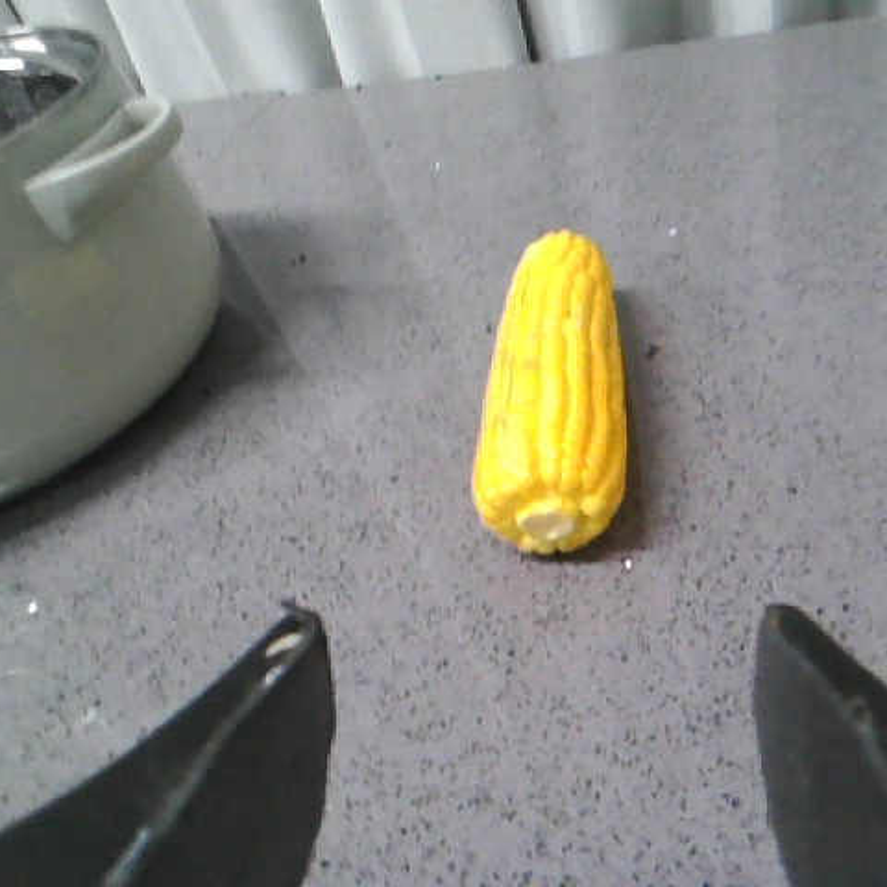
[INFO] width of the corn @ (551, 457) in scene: 4.8 cm
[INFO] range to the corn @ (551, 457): 28.1 cm
